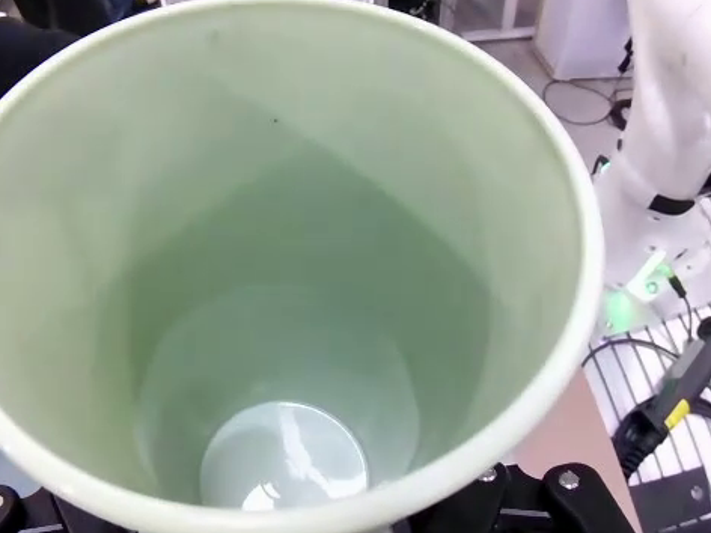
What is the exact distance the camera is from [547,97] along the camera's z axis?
199.3cm

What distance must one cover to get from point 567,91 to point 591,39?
240mm

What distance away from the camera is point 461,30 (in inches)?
87.02

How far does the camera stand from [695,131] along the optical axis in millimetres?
463

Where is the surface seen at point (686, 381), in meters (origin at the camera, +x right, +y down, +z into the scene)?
(0.383, 0.135, 0.543)

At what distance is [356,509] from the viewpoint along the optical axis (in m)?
0.054

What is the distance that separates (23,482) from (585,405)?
19.40 inches

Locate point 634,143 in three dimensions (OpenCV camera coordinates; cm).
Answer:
(29.7, -12.6, 51.7)

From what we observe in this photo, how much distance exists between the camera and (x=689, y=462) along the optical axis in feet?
1.743

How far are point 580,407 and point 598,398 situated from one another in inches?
7.11

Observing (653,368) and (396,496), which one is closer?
(396,496)

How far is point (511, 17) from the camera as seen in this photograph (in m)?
2.102

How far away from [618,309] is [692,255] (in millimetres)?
131

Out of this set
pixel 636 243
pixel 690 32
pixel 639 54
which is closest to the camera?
pixel 690 32

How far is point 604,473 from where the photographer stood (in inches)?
15.79

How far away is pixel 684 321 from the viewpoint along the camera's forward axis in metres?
0.619

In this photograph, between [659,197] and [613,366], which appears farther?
[613,366]
